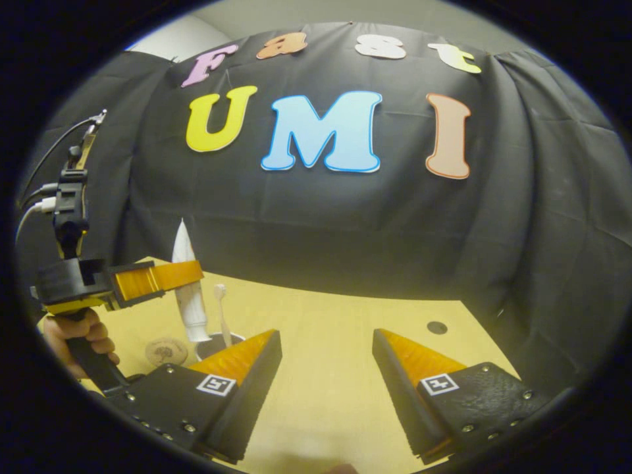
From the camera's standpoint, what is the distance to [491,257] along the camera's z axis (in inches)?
19.76

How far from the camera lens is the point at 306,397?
8.26 inches

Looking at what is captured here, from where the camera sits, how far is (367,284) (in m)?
0.594

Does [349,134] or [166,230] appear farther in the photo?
[166,230]

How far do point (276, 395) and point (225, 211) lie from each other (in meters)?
0.592

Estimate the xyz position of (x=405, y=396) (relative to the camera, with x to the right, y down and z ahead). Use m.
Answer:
(0.039, 0.079, 0.064)

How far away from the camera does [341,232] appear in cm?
57.7

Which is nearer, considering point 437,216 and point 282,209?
point 437,216

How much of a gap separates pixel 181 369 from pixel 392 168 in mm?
581

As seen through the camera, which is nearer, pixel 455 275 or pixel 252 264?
pixel 455 275

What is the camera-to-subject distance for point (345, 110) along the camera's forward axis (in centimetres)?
50.6

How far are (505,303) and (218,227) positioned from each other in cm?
103.8

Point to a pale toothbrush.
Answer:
(223, 316)

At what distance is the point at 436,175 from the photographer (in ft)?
1.615

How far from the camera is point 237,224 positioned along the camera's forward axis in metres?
0.640

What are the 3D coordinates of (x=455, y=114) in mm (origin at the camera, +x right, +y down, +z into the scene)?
(383, -414, 429)

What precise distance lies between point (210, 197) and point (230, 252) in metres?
0.218

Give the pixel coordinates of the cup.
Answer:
(215, 343)

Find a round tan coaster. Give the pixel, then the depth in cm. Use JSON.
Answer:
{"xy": [166, 350], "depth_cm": 24.3}

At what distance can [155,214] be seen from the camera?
722 millimetres
